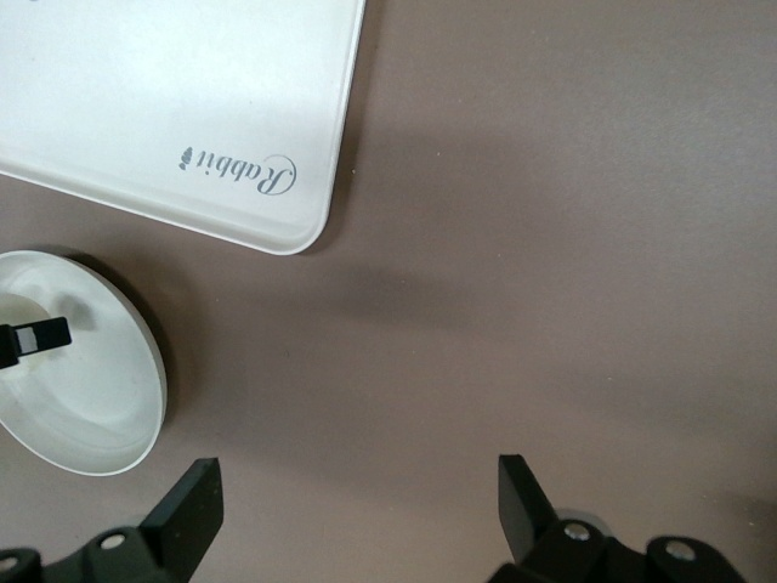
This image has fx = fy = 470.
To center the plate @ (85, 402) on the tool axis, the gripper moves 26 centimeters left and 6 centimeters down.
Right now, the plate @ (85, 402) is 36 centimeters from the gripper tips.
